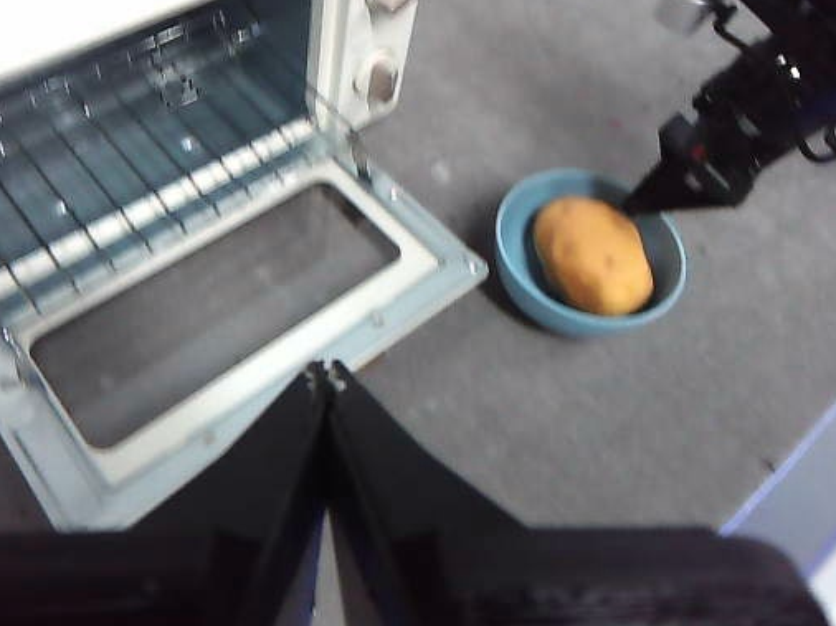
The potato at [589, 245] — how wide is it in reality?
Close to 6.4 cm.

